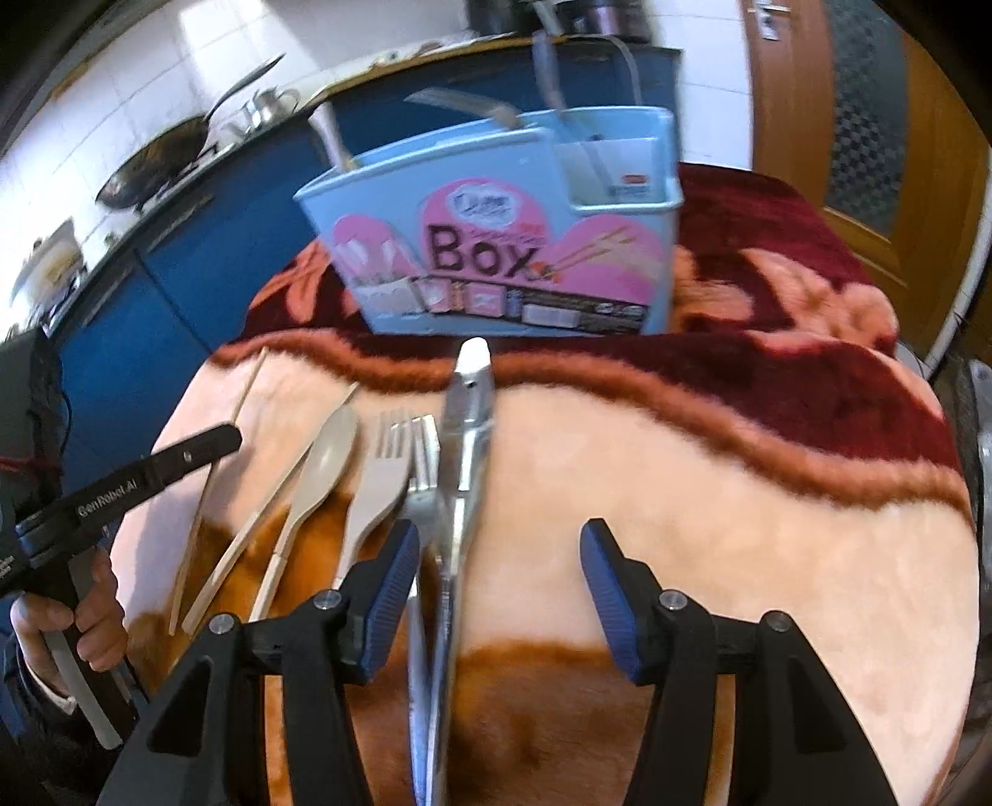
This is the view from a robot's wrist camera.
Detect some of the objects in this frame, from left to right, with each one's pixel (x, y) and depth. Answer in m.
beige plastic spoon: [328, 456]; 0.169 m
metal fork: [385, 473]; 0.158 m
light blue plastic box: [392, 183]; 0.138 m
metal fork: [419, 507]; 0.147 m
metal tongs: [466, 425]; 0.162 m

